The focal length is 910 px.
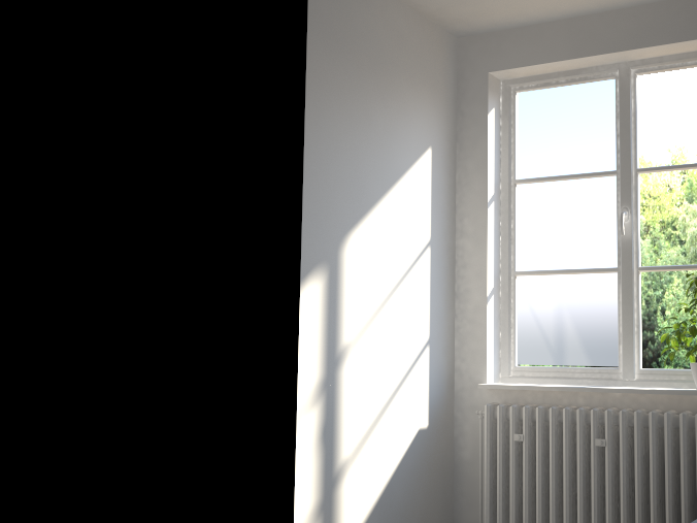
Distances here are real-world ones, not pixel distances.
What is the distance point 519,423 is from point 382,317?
2.74 feet

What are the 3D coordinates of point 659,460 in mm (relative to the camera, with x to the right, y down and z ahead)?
(1315, 843, 3793)

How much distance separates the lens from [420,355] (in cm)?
419

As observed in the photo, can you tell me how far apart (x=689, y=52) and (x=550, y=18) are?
668 millimetres

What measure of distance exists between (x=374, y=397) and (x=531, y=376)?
3.14 feet

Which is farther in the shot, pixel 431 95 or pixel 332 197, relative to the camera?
pixel 431 95

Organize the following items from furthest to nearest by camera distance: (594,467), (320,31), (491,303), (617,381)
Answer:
(491,303), (617,381), (594,467), (320,31)

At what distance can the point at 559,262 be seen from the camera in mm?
4404

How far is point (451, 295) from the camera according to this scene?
446 cm

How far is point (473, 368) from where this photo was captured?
14.5 ft

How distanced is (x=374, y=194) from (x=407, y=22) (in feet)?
2.91

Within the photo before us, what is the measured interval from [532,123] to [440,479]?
5.94 feet

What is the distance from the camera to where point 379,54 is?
3998 mm

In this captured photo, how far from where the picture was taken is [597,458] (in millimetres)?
3879

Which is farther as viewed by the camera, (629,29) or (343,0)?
(629,29)

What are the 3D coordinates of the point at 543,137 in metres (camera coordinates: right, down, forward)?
(0.98, -0.62, 4.51)

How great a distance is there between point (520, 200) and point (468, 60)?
2.48 ft

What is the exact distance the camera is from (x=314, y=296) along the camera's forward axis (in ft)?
11.6

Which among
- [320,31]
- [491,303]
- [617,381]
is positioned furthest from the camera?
[491,303]

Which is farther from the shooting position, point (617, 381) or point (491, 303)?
point (491, 303)

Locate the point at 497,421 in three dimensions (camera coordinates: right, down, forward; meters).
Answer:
(0.68, 0.73, 4.15)

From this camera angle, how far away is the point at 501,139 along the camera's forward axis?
4.60m

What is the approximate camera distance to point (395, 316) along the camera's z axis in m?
4.02
